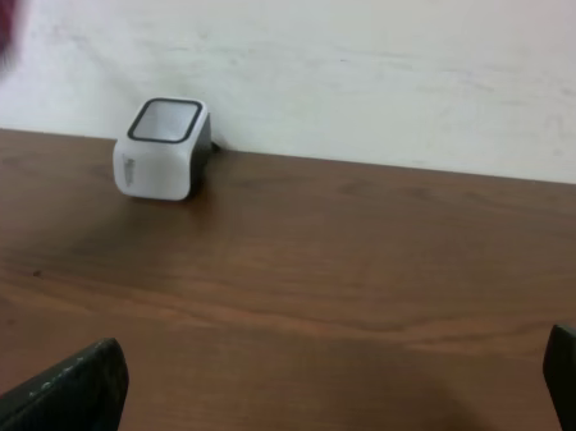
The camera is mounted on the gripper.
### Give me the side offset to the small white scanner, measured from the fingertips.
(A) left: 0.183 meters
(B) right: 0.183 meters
(A)

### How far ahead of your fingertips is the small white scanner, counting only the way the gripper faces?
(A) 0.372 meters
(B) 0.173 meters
(A)

